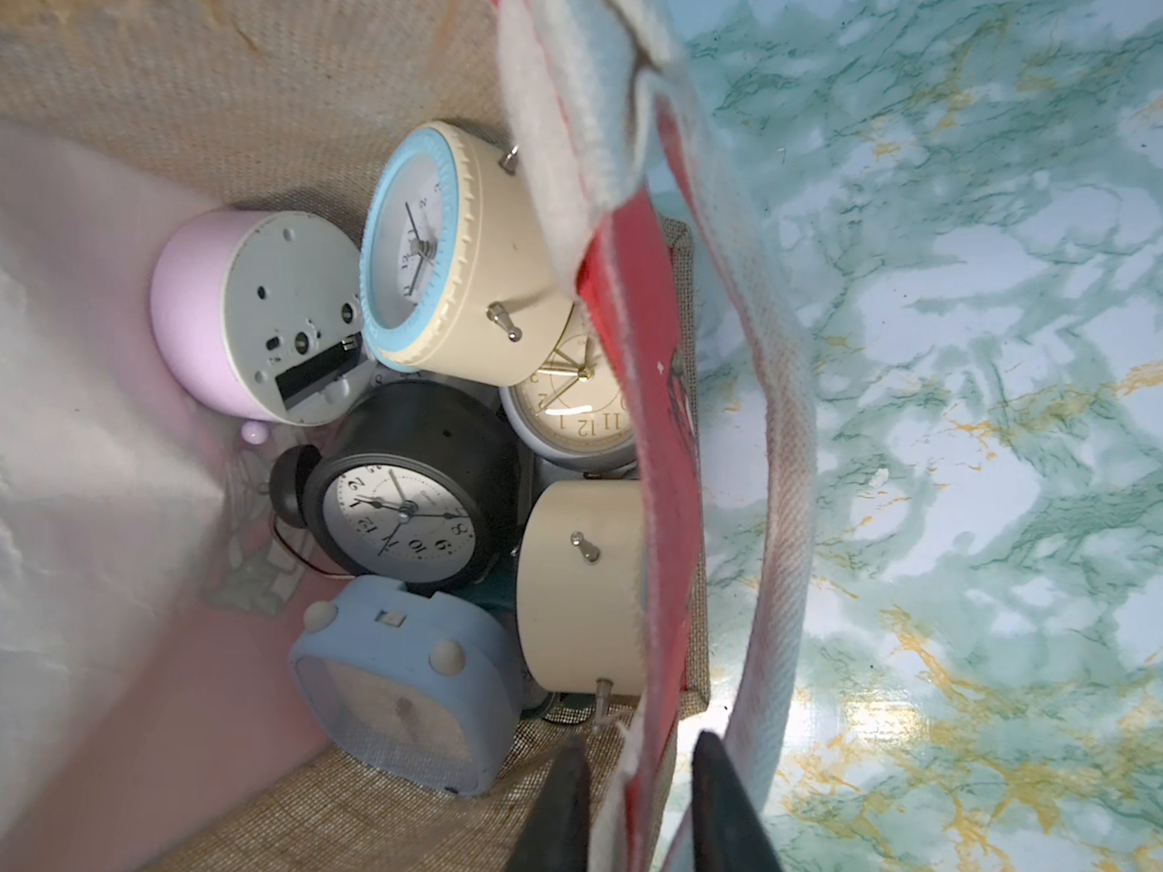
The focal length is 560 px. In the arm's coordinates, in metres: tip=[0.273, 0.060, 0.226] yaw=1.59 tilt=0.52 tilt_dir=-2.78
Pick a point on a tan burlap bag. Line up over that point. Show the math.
Tan burlap bag: pixel (313, 852)
Spot straight below the gripper: (615, 771)
Error right in the picture: about -0.136 m
Error up in the picture: about -0.088 m
Picture right, in the arm's axes = (cos(yaw), sin(yaw)) = (cos(1.59), sin(1.59)) = (-0.019, 1.000)
Picture up, in the arm's axes = (-sin(yaw), cos(yaw)) = (-1.000, -0.019)
Move = error right * picture right + error up * picture up = -0.136 * (-0.019, 1.000) + (-0.088) * (-1.000, -0.019) = (0.091, -0.134) m
Target = tip + move = (0.273, 0.060) + (0.091, -0.134) = (0.364, -0.074) m
Length of the move = sqrt(0.091^2 + (-0.134)^2) = 0.162 m
Lined up before moving (within 0.02 m)? 0.162 >= 0.02, so no
